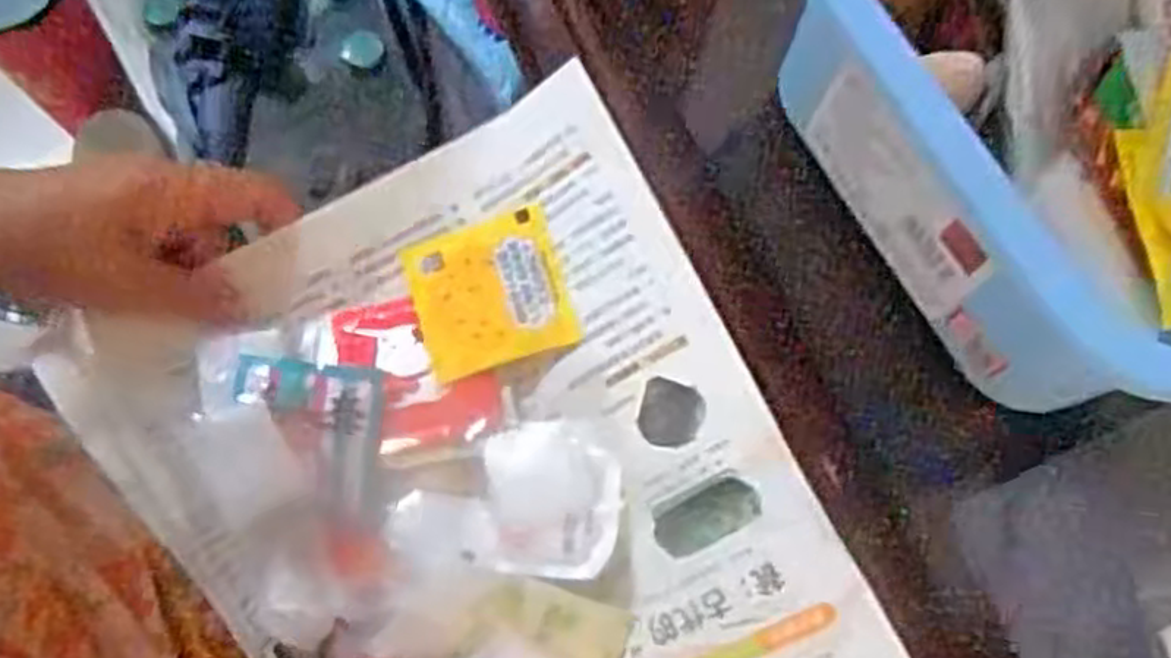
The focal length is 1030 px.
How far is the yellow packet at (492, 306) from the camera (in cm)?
43.7
